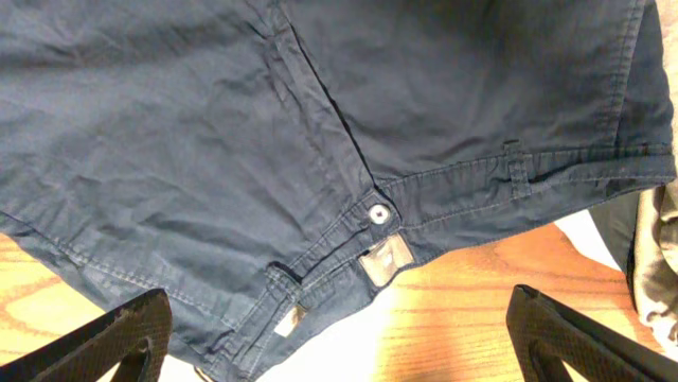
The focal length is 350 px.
Only counting the approach direction, the cloth at (246, 139) is forward of the fingertip plane by 19.1 cm.
Ignoring sideways offset, the button at (379, 213) is ahead of the fingertips along the approach axis by 18.1 cm.
Laterally, the button at (379, 213) lies away from the gripper tips by 3.5 cm to the right.
